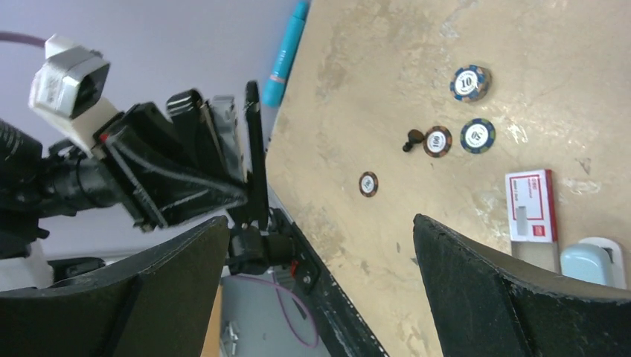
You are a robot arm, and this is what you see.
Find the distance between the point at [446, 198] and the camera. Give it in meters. around 0.394 m
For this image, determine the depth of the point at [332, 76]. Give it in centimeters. around 58.5 cm
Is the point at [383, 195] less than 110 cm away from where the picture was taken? yes
